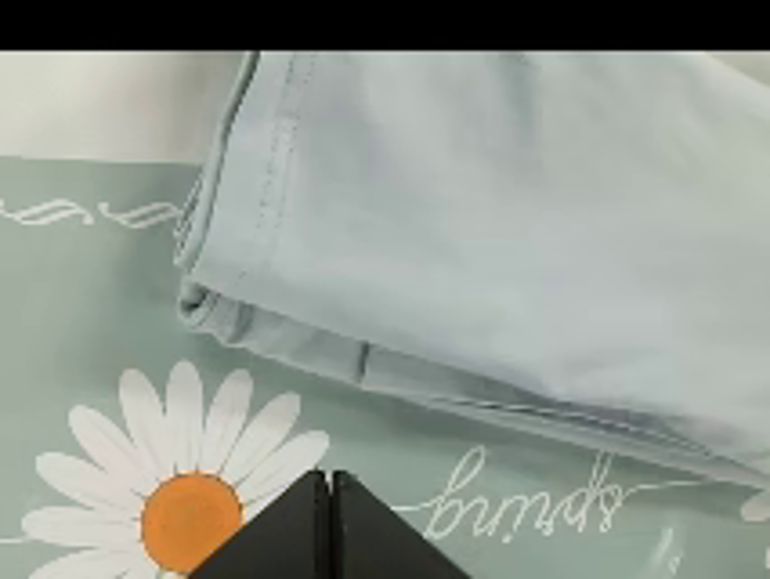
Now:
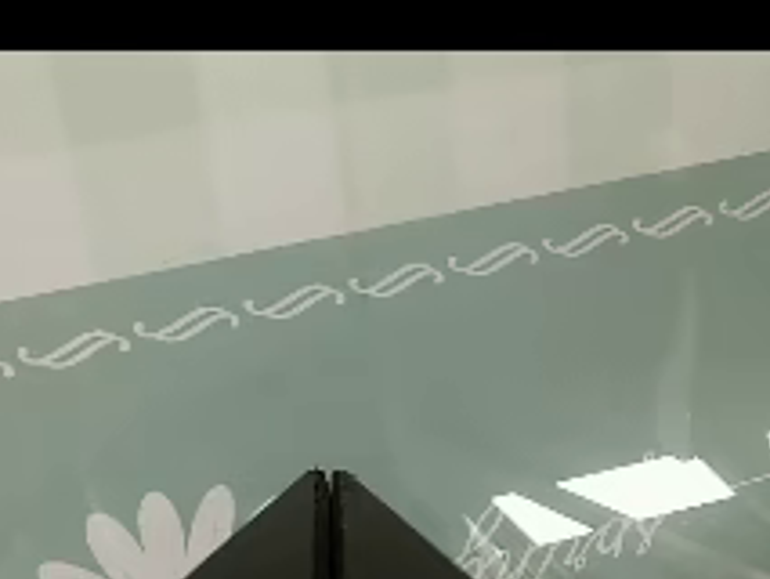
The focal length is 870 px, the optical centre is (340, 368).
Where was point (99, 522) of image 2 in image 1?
[132, 380]
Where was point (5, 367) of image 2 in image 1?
[84, 218]
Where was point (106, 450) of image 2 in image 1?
[151, 313]
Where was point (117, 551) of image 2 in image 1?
[142, 413]
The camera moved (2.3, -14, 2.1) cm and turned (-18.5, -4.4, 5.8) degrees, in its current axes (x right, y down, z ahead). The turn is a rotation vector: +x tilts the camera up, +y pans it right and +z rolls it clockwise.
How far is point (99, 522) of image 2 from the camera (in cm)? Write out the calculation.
Same point in image 1: (132, 380)
Lens distortion: small
Corrected for the turn = (132, 380) rotated by (18.5, 4.4, -5.8) degrees = (182, 111)
Shift in y = 111 - 522 = -411 px
Pixels from centre = 111 - 368 = -257 px
Depth = (focal length × move down - pixels from centre × move ahead) / shift = (870 × (-14) - (-257) × 2.1) / (-411) = (-12180 - (-539.7)) / (-411) = -11640.3 / (-411) = 28.3 cm
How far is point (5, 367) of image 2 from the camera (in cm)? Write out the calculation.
Same point in image 1: (84, 218)
Lens distortion: small
Corrected for the turn = (84, 218) rotated by (18.5, 4.4, -5.8) degrees = (101, -65)
Shift in y = -65 - 367 = -432 px
Pixels from centre = -65 - 368 = -433 px
Depth = (focal length × move down - pixels from centre × move ahead) / shift = (870 × (-14) - (-433) × 2.1) / (-432) = (-12180 - (-909.3)) / (-432) = -11270.7 / (-432) = 26.1 cm
